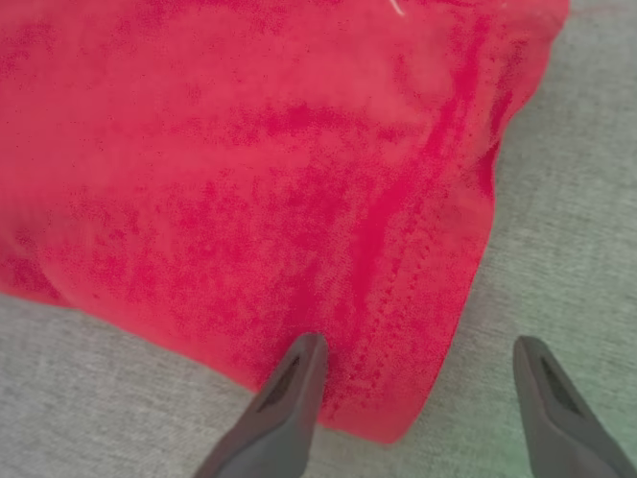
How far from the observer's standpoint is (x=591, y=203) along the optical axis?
114 millimetres

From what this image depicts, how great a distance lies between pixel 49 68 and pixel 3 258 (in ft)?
0.158

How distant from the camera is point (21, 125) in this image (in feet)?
0.429

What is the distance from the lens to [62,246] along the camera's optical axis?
0.401ft

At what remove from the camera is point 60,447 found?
0.123 m

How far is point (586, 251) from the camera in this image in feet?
0.366

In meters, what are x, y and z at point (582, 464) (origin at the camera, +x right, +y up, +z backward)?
(0.040, -0.034, -0.065)

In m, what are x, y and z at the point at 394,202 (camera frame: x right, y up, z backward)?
(0.018, 0.008, -0.110)

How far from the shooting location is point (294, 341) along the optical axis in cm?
11.1

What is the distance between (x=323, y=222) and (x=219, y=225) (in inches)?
0.94

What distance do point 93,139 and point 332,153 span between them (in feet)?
0.187

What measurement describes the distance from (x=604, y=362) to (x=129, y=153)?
12.6 centimetres

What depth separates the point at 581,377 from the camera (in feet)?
0.348

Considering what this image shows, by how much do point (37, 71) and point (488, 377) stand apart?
0.444 feet

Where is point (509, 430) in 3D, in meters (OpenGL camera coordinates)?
(0.046, -0.047, -0.107)

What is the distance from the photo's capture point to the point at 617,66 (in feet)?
0.395

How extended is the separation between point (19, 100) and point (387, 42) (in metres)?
0.091

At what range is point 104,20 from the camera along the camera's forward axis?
0.441 ft
